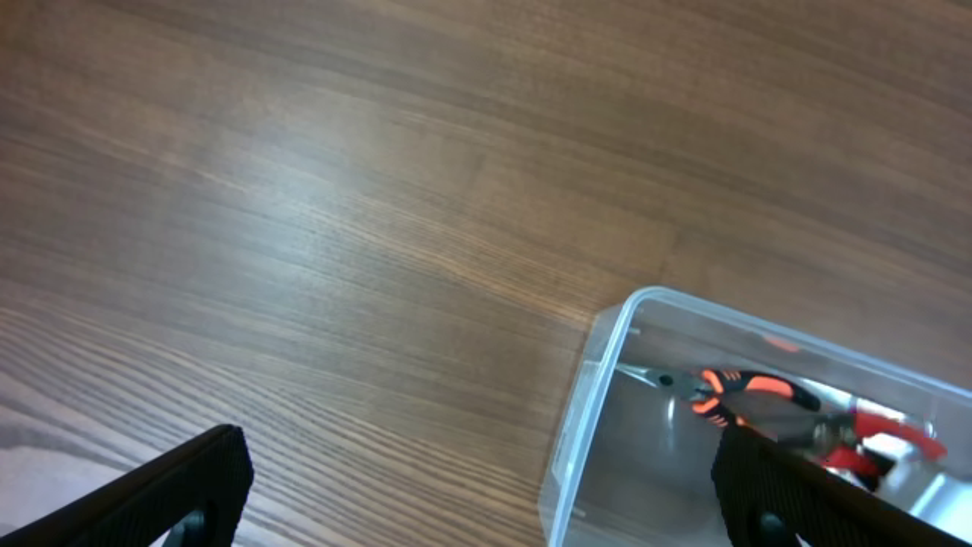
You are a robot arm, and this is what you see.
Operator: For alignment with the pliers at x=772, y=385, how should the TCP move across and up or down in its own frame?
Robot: 22.2 cm right / 17.3 cm down.
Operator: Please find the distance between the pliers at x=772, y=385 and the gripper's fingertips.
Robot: Approximately 36.7 cm.
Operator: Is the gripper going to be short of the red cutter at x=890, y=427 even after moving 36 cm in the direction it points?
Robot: No
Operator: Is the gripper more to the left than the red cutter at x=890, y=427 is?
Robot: Yes
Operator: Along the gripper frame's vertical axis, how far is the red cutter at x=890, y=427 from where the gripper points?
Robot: 20.4 cm down.
